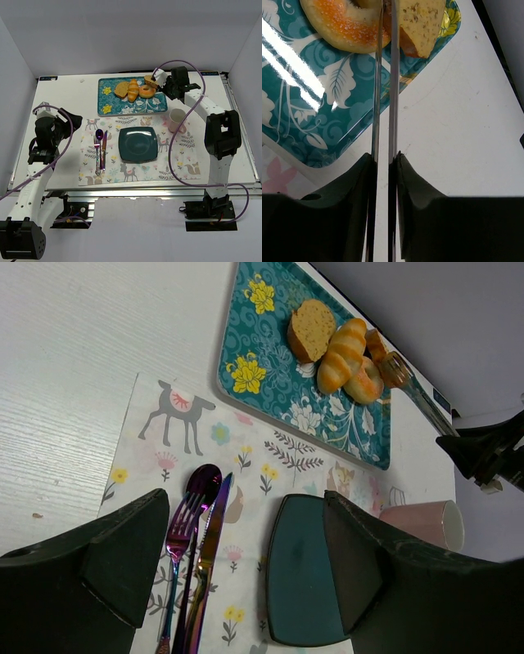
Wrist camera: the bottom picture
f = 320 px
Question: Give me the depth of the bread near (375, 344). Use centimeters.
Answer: 55.8

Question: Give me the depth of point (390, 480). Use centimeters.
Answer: 60.6

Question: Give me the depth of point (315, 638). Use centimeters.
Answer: 39.9

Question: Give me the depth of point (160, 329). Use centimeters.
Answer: 34.7

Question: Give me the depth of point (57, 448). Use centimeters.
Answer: 27.0

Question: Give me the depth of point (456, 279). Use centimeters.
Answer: 55.1

